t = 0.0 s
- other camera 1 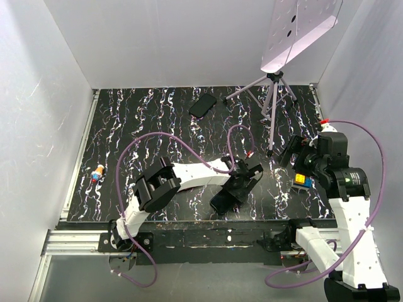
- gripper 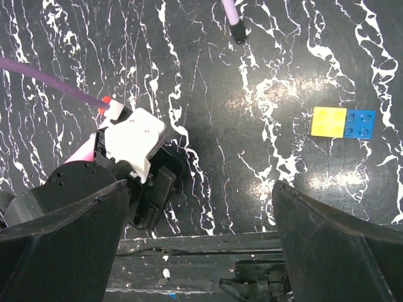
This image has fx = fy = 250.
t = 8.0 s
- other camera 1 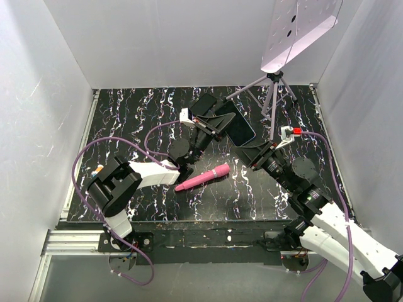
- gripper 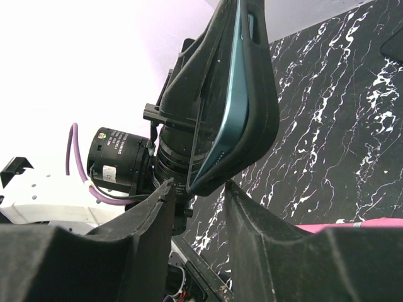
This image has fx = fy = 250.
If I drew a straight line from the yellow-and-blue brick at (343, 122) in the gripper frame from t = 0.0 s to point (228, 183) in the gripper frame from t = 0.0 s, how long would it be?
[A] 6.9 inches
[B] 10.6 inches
[A] 6.9 inches
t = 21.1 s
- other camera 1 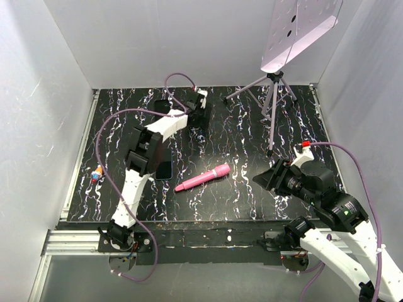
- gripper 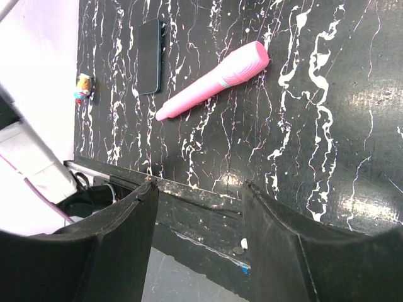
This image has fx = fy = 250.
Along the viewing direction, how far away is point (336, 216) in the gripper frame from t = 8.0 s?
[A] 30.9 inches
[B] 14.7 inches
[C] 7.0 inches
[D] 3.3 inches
[B] 14.7 inches
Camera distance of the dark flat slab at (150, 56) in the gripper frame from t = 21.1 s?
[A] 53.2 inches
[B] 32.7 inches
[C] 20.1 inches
[C] 20.1 inches
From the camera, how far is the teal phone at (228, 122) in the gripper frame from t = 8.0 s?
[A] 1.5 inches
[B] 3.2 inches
[B] 3.2 inches
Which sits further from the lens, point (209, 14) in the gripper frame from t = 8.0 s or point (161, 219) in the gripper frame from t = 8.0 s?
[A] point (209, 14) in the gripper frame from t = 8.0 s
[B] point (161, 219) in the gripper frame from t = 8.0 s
[A] point (209, 14) in the gripper frame from t = 8.0 s
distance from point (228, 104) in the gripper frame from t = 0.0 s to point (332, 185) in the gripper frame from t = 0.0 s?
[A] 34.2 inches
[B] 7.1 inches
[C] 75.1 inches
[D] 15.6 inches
[B] 7.1 inches
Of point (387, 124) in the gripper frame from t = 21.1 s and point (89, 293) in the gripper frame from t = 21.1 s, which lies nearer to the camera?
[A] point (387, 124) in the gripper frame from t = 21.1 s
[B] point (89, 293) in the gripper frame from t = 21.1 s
[B] point (89, 293) in the gripper frame from t = 21.1 s
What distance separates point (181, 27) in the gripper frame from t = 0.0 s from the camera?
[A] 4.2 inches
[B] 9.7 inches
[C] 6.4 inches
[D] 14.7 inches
[D] 14.7 inches
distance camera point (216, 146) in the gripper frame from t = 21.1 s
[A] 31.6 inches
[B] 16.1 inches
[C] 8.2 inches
[B] 16.1 inches
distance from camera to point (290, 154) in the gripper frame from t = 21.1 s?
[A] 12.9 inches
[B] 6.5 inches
[A] 12.9 inches
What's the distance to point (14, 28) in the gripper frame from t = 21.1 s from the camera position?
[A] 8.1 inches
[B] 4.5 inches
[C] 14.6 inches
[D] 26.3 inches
[D] 26.3 inches
